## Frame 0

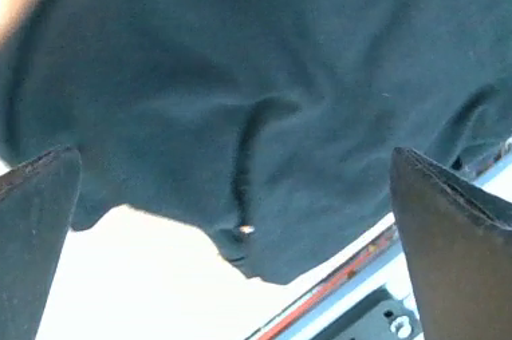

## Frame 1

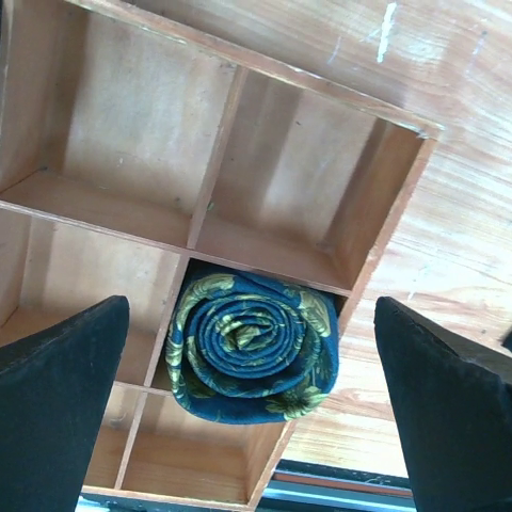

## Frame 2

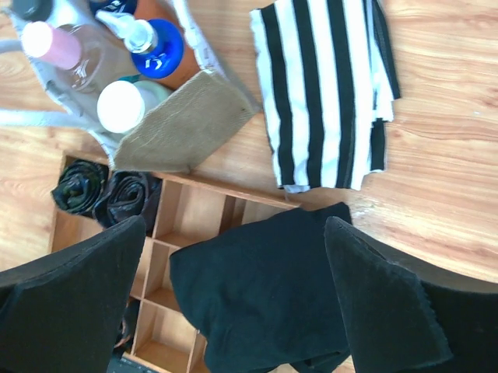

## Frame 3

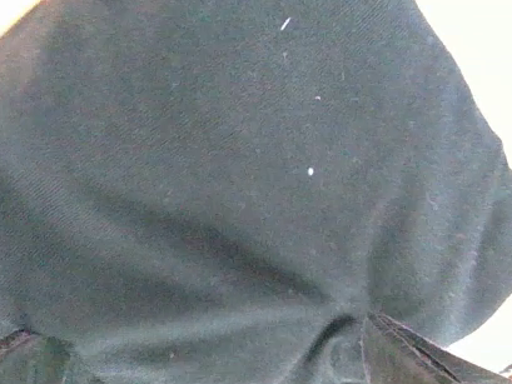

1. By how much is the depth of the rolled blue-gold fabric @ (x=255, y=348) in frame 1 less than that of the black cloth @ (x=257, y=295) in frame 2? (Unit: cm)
8
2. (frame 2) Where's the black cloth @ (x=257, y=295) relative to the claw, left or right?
right
